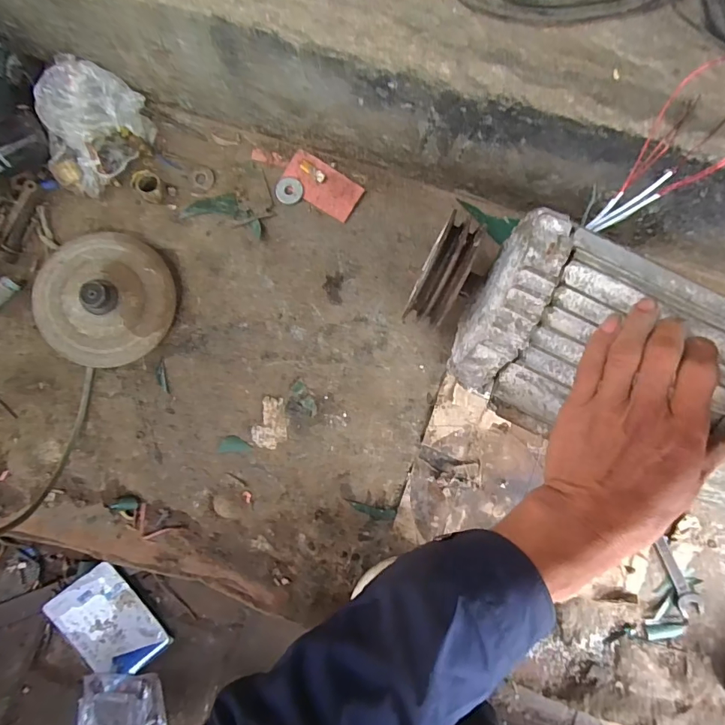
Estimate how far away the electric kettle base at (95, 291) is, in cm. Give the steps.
Endpoints: (31, 299), (176, 299)
Real size ≈ 15.3 cm
Size in pixels = 176 - 31 = 145 px
Focal length ≈ 440 px
Distance = focal length × real size / size in pixels = 440 × 15.3 / 145 = 46.4 cm
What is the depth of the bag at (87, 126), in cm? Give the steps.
Endpoints: (38, 78), (126, 169)
Real size ≈ 13.1 cm
Size in pixels = √((126 - 38)² + (169 - 78)²) = 127 px
Distance = focal length × real size / size in pixels = 440 × 13.1 / 127 = 45.4 cm
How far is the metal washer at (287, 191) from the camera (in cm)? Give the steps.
Endpoints: (274, 191), (303, 191)
Real size ≈ 3.3 cm
Size in pixels = 303 - 274 = 29 px
Distance = focal length × real size / size in pixels = 440 × 3.3 / 29 = 50.1 cm
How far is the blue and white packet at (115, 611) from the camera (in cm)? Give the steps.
Endpoints: (71, 583), (142, 668)
Real size ≈ 15.1 cm
Size in pixels = √((142 - 71)² + (668 - 583)²) = 111 px
Distance = focal length × real size / size in pixels = 440 × 15.1 / 111 = 59.9 cm
